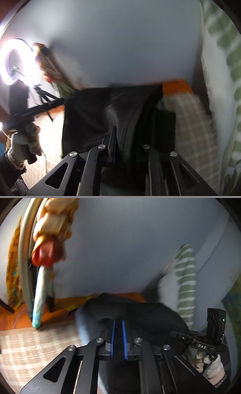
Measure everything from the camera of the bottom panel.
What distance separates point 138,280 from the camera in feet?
1.37

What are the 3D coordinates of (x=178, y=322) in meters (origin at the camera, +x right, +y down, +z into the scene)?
(0.161, 0.066, 0.207)

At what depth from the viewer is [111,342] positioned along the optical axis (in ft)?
0.27

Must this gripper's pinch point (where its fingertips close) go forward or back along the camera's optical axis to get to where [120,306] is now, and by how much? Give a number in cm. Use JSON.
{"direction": "forward", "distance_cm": 11.1}

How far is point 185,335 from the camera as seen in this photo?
172 mm

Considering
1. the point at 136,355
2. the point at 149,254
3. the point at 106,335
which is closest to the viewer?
the point at 136,355

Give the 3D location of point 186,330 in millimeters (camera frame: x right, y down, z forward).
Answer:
(178, 86, 186)

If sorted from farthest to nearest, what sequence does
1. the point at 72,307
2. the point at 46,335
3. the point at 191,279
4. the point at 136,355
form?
the point at 191,279, the point at 72,307, the point at 46,335, the point at 136,355

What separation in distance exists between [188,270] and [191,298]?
14.4 cm

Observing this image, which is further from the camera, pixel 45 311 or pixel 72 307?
pixel 72 307

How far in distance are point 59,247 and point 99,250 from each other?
0.14 meters

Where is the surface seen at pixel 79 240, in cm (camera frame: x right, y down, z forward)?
(-7.8, -11.4, 14.7)

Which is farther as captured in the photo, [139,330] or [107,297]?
[107,297]

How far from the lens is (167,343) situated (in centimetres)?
18.0

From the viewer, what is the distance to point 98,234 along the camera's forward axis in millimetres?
157

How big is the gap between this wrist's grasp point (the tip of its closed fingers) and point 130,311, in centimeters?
11.6

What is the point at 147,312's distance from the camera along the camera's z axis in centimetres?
24.2

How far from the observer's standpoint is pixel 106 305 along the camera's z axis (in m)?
0.22

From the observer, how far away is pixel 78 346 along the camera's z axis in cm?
18.3

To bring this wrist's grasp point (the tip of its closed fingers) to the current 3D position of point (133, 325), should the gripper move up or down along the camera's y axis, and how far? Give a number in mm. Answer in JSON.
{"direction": "down", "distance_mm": 31}

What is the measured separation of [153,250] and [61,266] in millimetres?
305

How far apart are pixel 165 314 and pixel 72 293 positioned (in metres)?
0.28

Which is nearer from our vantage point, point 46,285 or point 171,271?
point 46,285

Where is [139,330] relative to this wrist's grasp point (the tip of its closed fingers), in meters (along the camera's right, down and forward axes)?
(0.048, 0.041, 0.073)

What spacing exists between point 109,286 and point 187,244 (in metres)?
0.48

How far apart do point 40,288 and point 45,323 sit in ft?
0.45

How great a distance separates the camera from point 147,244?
25.3cm
